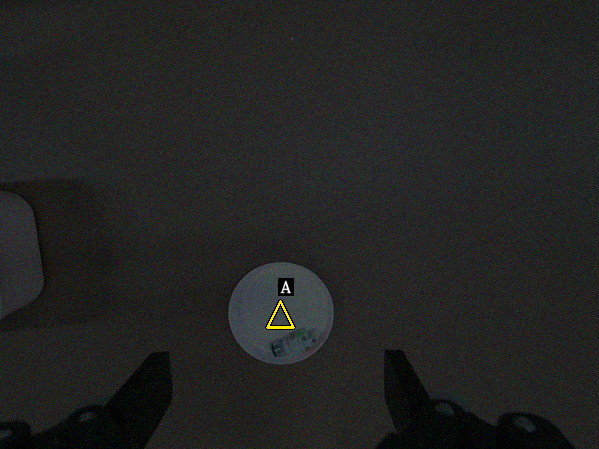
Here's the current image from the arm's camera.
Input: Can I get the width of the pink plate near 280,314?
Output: That'd be about 18.5 centimeters.
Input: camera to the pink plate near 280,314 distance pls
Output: Somewhere near 64.6 centimeters.
